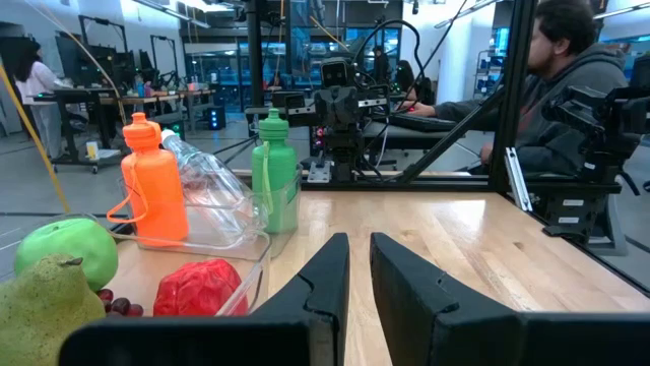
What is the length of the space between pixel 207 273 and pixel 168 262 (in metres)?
0.20

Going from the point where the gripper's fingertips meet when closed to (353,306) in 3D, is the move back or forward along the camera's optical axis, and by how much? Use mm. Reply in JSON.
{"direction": "forward", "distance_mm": 269}

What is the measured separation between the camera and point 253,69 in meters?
1.19

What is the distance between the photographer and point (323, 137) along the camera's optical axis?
29.06 inches

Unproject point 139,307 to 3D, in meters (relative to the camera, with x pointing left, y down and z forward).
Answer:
(0.173, 0.111, 0.300)

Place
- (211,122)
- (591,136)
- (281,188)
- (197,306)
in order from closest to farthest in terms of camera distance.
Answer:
(197,306), (281,188), (591,136), (211,122)

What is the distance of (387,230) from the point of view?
0.57 m

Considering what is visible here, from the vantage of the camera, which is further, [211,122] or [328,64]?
[211,122]

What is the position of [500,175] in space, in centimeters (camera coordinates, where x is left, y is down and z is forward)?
(-39.0, -2.5, 73.9)

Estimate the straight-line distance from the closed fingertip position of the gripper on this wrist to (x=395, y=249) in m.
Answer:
0.02

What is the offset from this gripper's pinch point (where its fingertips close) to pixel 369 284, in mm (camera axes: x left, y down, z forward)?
(-43, 106, 311)

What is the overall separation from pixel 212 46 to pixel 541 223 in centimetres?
530.2

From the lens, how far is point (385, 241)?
0.321 feet

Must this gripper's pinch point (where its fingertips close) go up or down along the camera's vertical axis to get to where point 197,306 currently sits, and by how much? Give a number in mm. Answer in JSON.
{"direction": "down", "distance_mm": 87}

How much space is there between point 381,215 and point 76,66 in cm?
459.6

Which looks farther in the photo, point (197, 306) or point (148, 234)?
point (148, 234)

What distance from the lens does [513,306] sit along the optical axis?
377 mm

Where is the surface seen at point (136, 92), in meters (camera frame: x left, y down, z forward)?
(2.381, -1.179, 4.073)

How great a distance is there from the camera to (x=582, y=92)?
28.29 inches

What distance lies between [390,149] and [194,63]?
476.9cm

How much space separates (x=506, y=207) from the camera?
0.67 metres

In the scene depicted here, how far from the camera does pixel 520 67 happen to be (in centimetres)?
67.1

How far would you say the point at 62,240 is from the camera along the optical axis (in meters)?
0.30

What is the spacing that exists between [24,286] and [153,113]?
4.69 m

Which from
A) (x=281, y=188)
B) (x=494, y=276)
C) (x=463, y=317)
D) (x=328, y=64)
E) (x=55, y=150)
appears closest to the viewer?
(x=463, y=317)

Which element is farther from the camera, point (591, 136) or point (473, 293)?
point (591, 136)

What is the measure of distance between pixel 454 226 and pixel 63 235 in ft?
1.81
